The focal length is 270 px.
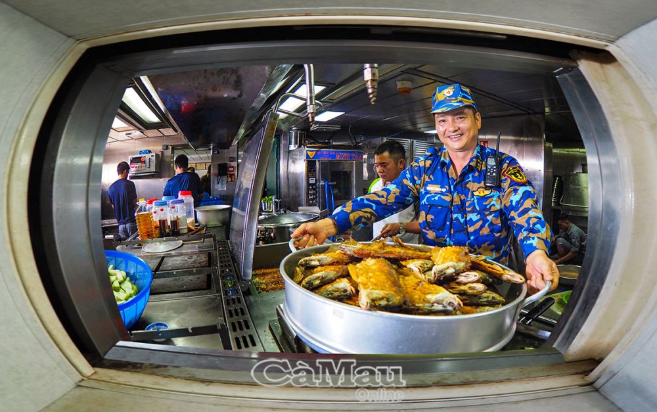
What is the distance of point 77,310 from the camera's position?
722 millimetres

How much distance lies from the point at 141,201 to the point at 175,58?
3912 mm

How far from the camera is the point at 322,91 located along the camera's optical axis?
374cm

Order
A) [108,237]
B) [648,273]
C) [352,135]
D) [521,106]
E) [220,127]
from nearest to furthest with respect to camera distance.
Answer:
[648,273] → [220,127] → [521,106] → [108,237] → [352,135]

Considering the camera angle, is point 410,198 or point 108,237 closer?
point 410,198

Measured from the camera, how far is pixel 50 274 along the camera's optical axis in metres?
0.70

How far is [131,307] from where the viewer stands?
1227 millimetres

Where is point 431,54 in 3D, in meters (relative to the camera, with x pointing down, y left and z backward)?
(-0.46, -0.31, -0.81)

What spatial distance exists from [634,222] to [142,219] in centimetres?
405

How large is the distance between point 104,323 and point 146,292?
0.59m

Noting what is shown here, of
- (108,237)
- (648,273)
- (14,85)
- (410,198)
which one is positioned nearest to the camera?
(14,85)

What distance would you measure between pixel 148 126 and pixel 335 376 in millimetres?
8105

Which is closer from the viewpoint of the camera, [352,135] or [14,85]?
[14,85]

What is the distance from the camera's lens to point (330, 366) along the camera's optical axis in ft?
2.40

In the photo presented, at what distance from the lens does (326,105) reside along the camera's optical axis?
15.7ft

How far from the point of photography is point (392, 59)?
2.73ft

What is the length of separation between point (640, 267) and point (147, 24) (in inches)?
56.1

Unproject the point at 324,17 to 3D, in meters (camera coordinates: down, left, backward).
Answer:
(-0.47, 0.01, -0.67)

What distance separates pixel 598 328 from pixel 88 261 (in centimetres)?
147

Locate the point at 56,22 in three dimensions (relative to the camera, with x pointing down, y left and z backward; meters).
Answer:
(-0.42, 0.62, -0.61)

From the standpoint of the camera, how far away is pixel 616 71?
75 centimetres

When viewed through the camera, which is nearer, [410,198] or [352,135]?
[410,198]

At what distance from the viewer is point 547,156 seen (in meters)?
5.39
